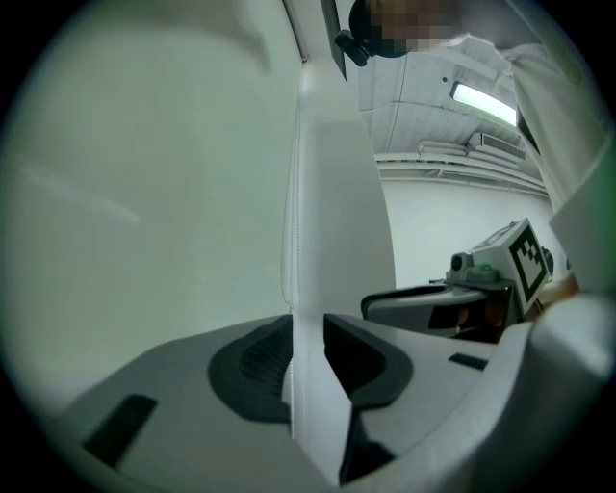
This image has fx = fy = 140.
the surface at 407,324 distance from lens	3.7 inches.
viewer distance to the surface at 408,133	55.0 inches.
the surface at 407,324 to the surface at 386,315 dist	0.7 inches.
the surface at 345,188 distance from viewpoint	11.7 inches.
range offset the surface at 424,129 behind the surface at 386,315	45.9 inches.
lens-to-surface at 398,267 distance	66.0 inches.
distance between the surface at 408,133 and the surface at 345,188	84.0 inches.
